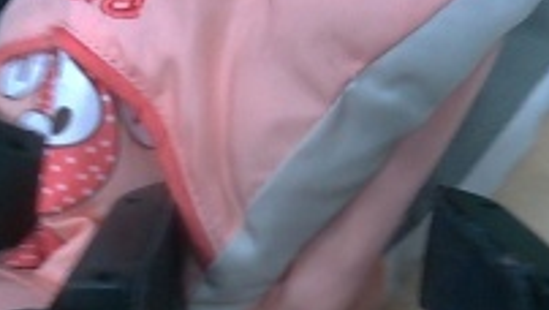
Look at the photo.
Query: Is distance camera to the point at x=313, y=295 smaller than 200mm?
Options: Yes | No
Result: Yes
Query: In this picture, how far from the camera is the point at x=72, y=278?
Options: 104mm | 69mm
Result: 69mm
Query: How far is the point at x=115, y=305 from me, looking through this camera?
Options: 32mm | 16mm | 67mm | 139mm
Result: 67mm
